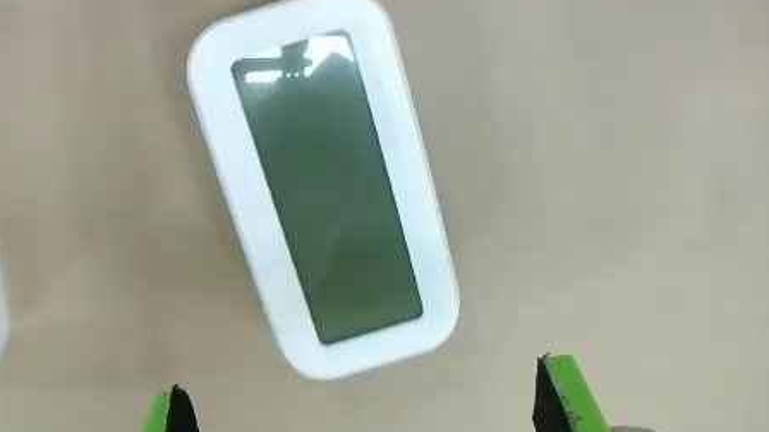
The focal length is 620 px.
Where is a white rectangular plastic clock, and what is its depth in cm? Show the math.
Pixel: (297, 79)
Opposite edges: (231, 211), (425, 157)
Size in the image = sqrt((425 - 231)^2 + (211 - 157)^2) = 201 px
True size: about 6.9 cm
Depth = focal length * true size / size in the image = 620 * 6.9 / 201 = 21.3 cm
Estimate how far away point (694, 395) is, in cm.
31.3
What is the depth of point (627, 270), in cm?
28.4
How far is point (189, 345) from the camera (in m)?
0.276
